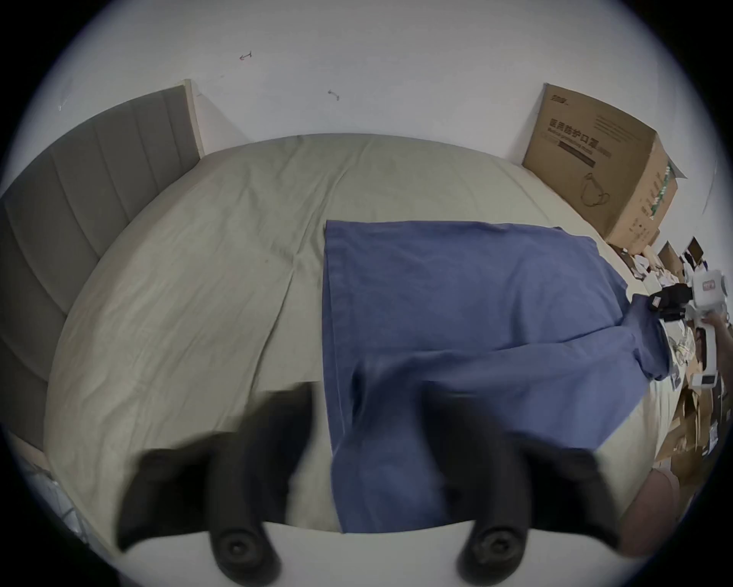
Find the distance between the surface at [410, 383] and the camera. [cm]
Its depth is about 14.7 cm.
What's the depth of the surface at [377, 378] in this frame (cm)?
Its depth is about 15.1 cm.
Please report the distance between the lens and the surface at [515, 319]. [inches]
Somewhere near 7.9 in.
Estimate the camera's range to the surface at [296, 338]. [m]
Close to 0.176 m.
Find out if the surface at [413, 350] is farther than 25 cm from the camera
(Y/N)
N
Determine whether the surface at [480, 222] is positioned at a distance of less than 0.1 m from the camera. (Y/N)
N
